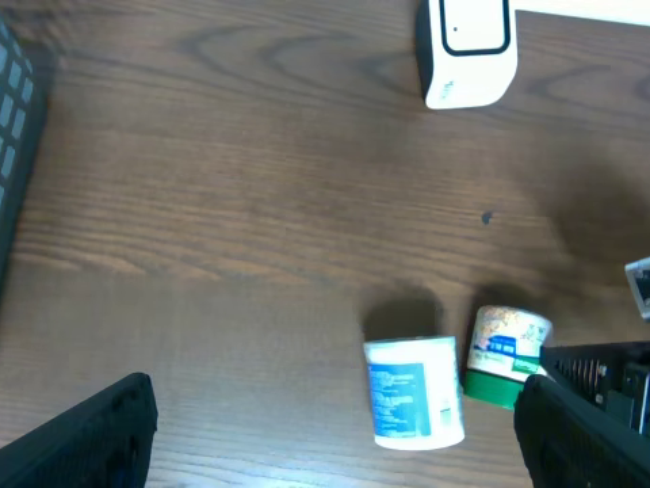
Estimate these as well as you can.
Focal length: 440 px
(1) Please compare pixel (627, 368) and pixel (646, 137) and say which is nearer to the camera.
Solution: Looks like pixel (627, 368).
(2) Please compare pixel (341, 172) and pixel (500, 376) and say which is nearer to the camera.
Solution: Looks like pixel (500, 376).
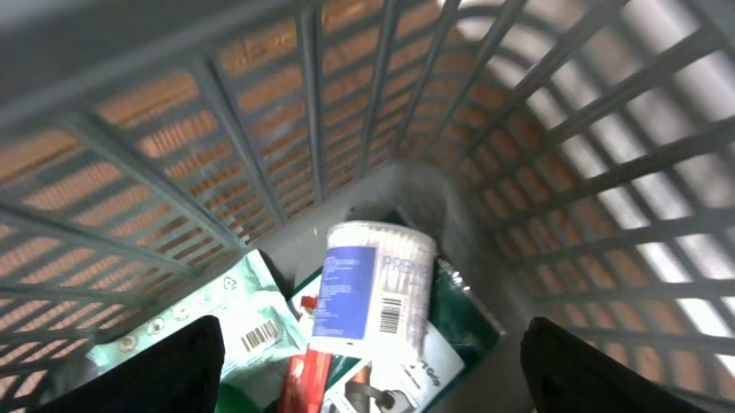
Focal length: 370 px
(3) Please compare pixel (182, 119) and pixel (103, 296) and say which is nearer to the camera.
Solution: Looks like pixel (182, 119).
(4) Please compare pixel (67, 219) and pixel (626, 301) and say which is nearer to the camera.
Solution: Looks like pixel (67, 219).
